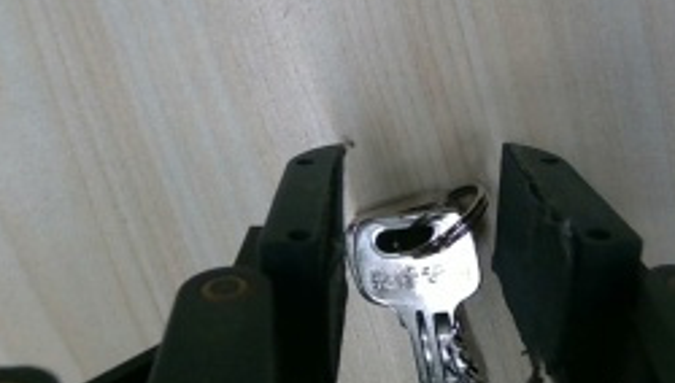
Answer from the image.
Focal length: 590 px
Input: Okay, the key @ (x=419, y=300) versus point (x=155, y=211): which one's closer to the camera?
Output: the key @ (x=419, y=300)
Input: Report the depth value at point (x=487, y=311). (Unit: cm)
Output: about 13.1cm
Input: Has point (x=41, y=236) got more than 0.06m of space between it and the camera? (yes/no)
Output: yes
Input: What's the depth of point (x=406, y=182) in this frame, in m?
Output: about 0.125m
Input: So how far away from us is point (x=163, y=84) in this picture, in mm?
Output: about 129mm
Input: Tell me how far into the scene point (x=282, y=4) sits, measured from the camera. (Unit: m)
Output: about 0.119m
